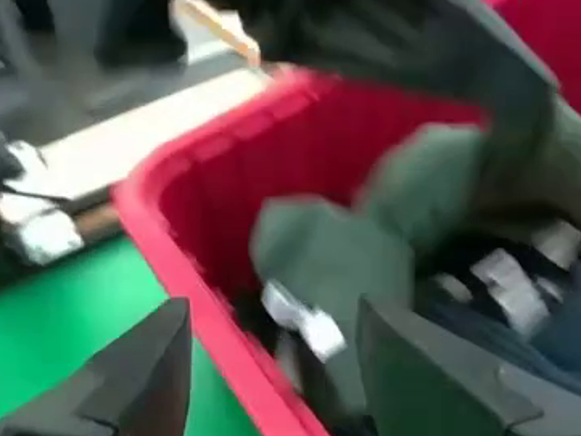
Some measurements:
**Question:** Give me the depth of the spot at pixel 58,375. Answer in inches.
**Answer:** 18 in

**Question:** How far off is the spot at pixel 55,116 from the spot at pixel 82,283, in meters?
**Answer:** 1.54 m

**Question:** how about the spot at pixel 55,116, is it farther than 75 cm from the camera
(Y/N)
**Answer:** Y

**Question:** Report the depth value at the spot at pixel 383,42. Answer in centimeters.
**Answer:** 17 cm

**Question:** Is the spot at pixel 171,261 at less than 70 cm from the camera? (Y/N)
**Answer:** Y

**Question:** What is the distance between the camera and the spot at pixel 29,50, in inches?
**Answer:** 80 in

